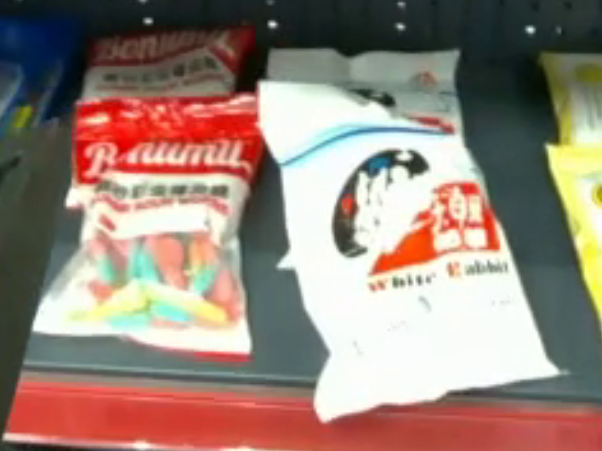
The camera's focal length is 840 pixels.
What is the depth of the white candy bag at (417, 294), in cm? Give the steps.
Real size ≈ 14.7 cm
Edges: (382, 106), (438, 399)
Apparent size = √((438 - 382)² + (399 - 106)²) = 298 px
Depth = focal length × real size / apparent size = 840 × 14.7 / 298 = 41.4 cm
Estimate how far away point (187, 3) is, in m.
0.523
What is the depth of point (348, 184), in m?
0.410
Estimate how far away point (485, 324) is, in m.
0.382
